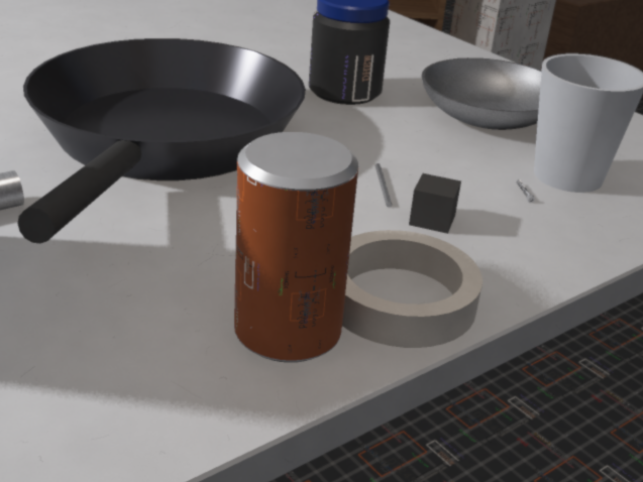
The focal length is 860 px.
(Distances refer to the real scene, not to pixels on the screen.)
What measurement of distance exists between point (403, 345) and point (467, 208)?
19.5 cm

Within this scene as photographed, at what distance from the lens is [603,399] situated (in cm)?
158.6

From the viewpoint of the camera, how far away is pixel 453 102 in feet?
2.59

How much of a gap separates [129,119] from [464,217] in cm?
31.6

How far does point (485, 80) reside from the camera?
89.2 centimetres

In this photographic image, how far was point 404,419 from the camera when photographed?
1501 mm

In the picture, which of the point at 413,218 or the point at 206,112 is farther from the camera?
the point at 206,112

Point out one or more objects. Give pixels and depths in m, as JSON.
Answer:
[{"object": "can", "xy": [293, 244], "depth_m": 0.460}, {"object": "cup", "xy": [582, 118], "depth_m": 0.682}, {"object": "pan", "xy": [151, 108], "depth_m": 0.802}]

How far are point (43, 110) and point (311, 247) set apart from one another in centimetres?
37.1

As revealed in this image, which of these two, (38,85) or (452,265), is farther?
(38,85)

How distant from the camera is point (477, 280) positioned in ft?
1.82

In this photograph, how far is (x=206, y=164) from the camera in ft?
2.24

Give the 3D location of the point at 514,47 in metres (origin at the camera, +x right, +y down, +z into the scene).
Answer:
(0.473, -0.474, 2.132)

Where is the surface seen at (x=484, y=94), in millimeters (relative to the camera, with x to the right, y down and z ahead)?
(166, -150, 885)

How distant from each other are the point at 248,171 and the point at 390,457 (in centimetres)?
105.7

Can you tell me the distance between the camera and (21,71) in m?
0.87

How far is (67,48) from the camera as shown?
93.3 cm
